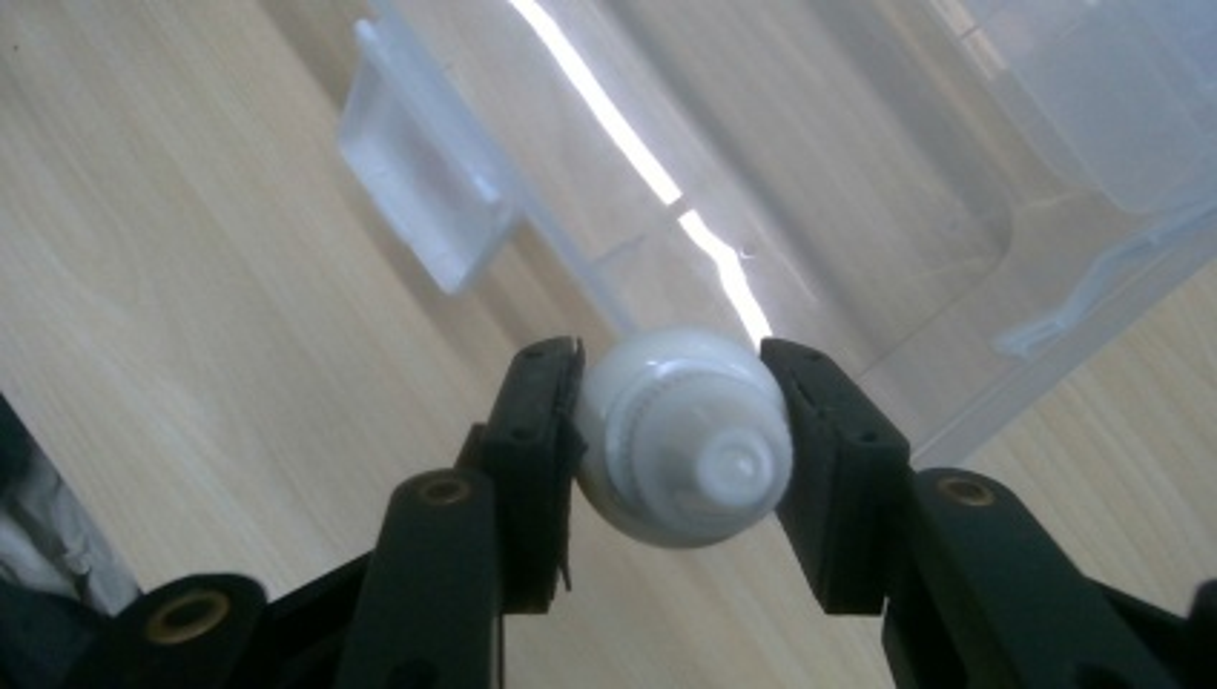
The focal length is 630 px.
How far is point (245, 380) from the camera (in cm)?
25.7
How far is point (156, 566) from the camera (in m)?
0.252
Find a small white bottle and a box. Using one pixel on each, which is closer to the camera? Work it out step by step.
Small white bottle: at (681, 406), depth ≈ 7.8 cm
Box: at (896, 182), depth ≈ 27.0 cm
Comparison: 7.8 < 27.0
Closer to the camera: small white bottle
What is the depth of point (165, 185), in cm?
26.0
